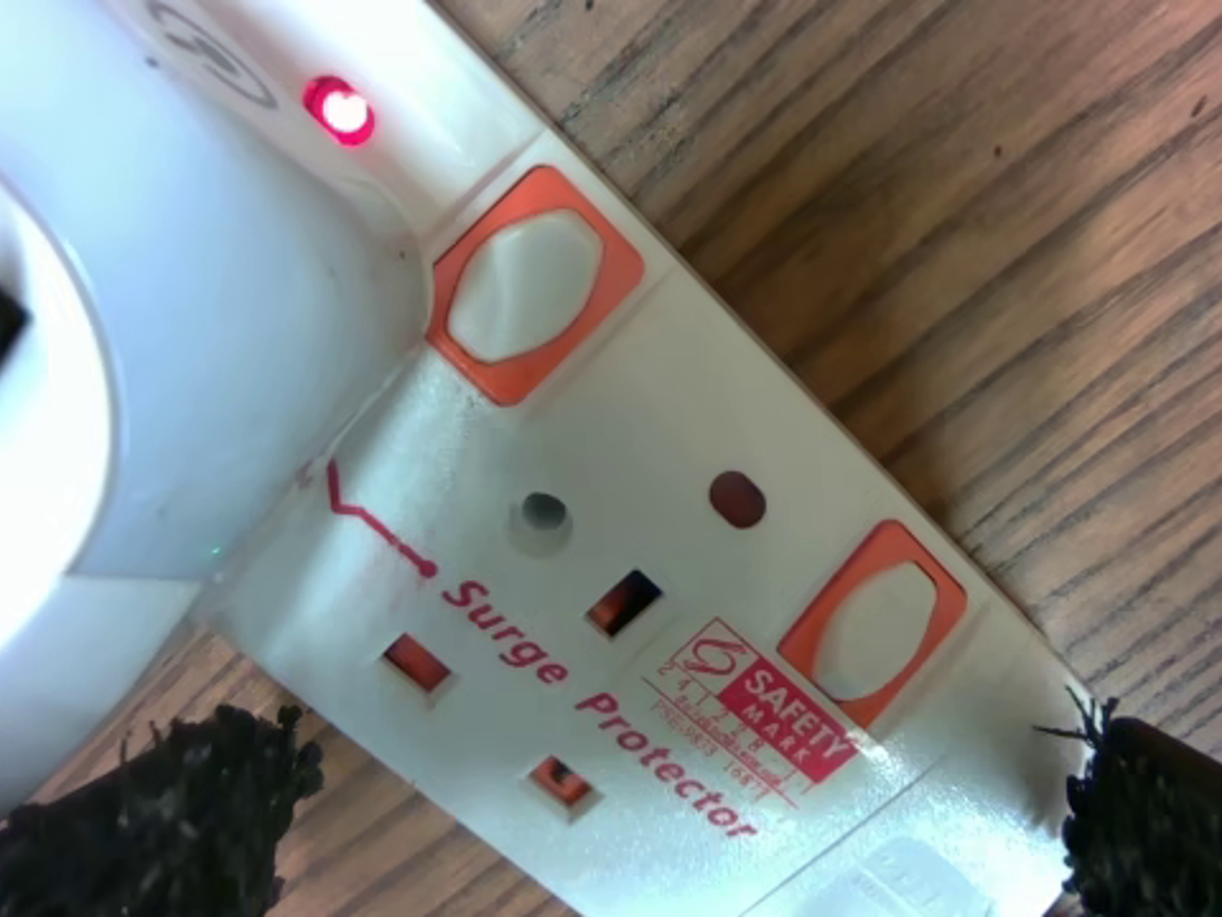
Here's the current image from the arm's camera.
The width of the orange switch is 2.1 cm.
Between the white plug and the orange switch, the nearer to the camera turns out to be the white plug.
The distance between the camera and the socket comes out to 9.0 cm.
